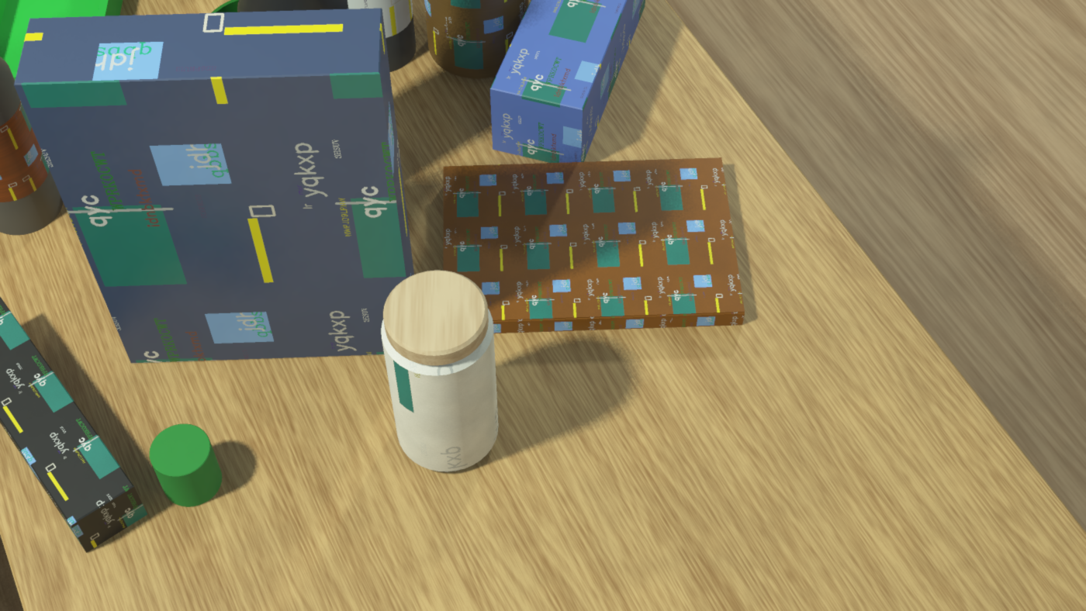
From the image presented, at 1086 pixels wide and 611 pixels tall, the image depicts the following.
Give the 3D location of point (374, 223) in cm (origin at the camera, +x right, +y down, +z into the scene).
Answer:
(-10.9, -5.3, 93.8)

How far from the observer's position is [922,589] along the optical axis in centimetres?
95.4

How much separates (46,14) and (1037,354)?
1.24 metres

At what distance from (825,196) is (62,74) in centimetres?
132.7

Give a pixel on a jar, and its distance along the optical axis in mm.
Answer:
[441, 370], 899 mm

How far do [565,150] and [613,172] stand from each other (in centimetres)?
4.3

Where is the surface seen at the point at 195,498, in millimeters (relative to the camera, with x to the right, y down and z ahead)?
(-234, 131, 982)

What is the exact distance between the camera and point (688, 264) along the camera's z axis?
42.91 inches

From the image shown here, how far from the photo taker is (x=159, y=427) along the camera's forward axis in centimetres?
102.6

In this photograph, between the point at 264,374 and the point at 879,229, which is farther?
the point at 879,229

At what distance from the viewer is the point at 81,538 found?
3.130 ft

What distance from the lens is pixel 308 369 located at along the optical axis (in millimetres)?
1054

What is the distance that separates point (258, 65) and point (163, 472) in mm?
290

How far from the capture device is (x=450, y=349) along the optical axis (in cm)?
88.7

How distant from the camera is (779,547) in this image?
97.1 cm

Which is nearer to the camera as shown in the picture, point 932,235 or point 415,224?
point 415,224

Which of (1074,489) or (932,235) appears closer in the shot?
(1074,489)

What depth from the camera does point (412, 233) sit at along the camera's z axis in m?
1.13

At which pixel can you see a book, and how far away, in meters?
[595, 243], 1.101 meters
